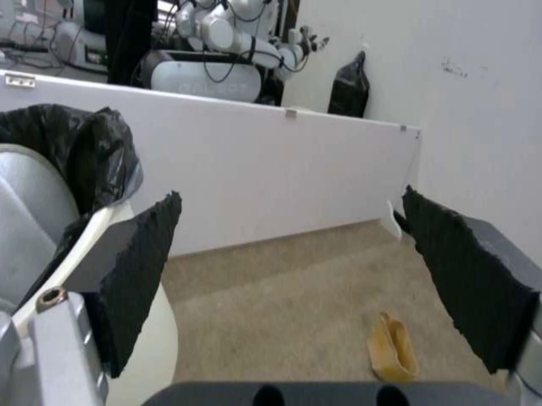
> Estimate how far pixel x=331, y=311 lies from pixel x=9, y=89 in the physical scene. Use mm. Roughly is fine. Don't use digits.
nine hundred forty-four millimetres
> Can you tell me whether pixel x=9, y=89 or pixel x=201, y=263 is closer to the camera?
pixel x=9, y=89
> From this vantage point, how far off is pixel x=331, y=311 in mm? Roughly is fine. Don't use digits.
nine hundred thirty-four millimetres
